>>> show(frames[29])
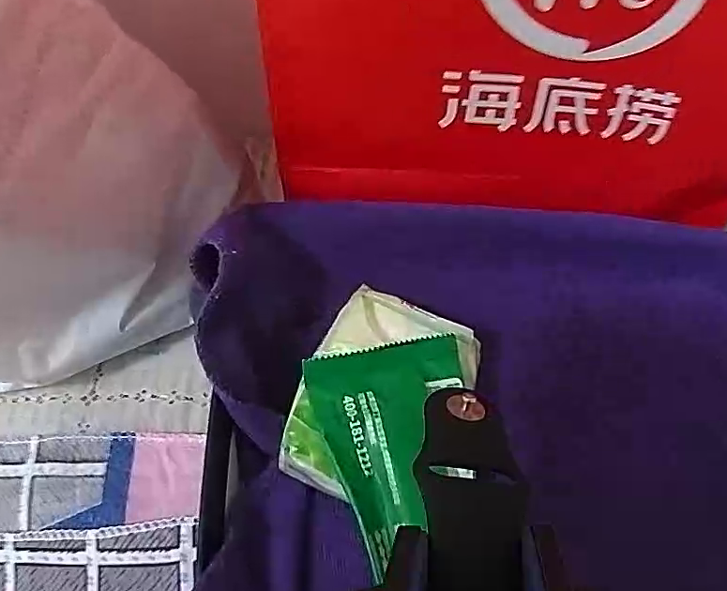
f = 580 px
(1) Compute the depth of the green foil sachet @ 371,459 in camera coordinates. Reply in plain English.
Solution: Approximately 0.179 metres.
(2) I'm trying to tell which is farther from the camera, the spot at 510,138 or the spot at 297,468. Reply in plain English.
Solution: The spot at 510,138, it's more distant.
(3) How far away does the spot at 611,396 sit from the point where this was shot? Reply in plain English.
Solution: I'd say 0.226 metres.
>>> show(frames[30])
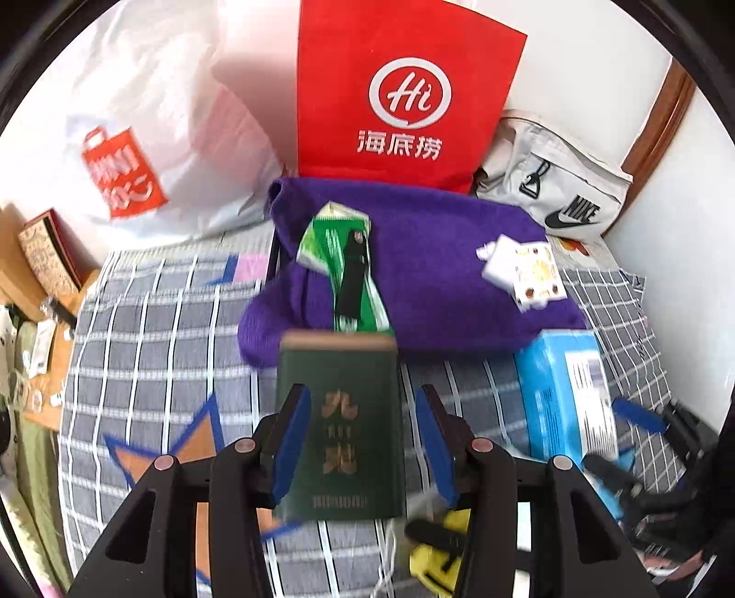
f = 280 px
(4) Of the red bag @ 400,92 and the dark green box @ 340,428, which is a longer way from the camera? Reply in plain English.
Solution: The red bag, it's more distant.
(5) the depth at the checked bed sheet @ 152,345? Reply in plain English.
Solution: 0.216 metres.
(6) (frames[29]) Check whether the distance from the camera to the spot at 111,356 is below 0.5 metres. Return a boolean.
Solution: true
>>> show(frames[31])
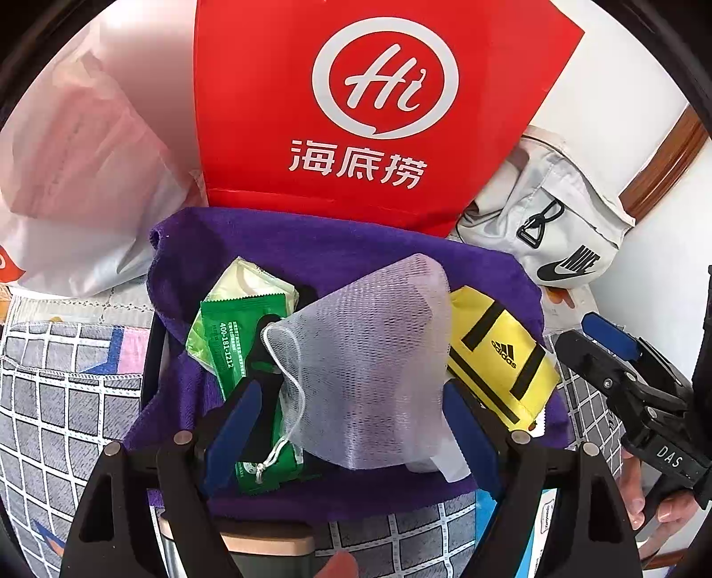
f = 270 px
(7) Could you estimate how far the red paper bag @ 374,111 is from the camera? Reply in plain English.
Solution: 0.133 metres.
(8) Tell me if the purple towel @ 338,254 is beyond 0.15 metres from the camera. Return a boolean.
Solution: true
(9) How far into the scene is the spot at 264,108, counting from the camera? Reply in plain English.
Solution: It's roughly 0.124 metres from the lens.
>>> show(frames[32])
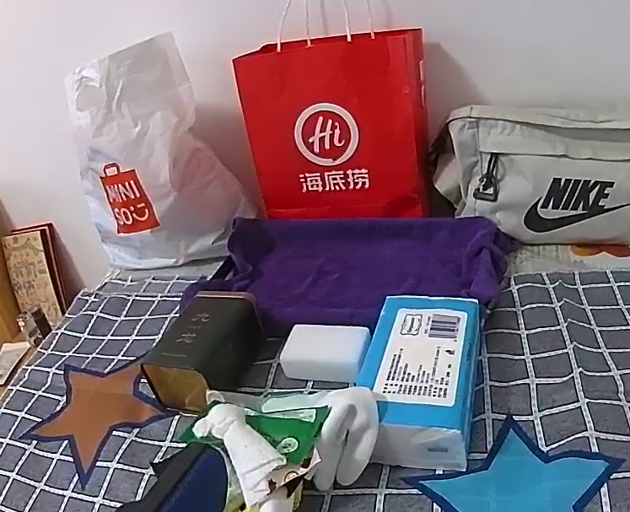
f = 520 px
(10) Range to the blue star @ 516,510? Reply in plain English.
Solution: Looks like 0.319 metres.
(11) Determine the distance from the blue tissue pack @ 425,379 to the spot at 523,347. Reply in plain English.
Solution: My estimate is 0.146 metres.
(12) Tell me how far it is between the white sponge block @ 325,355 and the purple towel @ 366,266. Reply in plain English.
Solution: roughly 0.198 metres
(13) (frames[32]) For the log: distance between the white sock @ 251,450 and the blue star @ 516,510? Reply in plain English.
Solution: Straight line: 0.195 metres.
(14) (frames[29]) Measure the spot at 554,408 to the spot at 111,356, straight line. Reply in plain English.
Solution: Somewhere around 0.190 metres.
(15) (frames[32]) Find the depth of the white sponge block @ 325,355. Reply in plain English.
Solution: I'd say 0.485 metres.
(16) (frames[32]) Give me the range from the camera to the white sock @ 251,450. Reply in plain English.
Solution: Looks like 0.349 metres.
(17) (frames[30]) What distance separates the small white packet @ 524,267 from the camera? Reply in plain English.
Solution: 0.263 metres from the camera.
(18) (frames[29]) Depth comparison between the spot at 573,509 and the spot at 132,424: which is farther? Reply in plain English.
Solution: The spot at 132,424 is farther.
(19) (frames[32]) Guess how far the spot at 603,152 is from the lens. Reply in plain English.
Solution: The camera is 0.569 metres from the spot at 603,152.
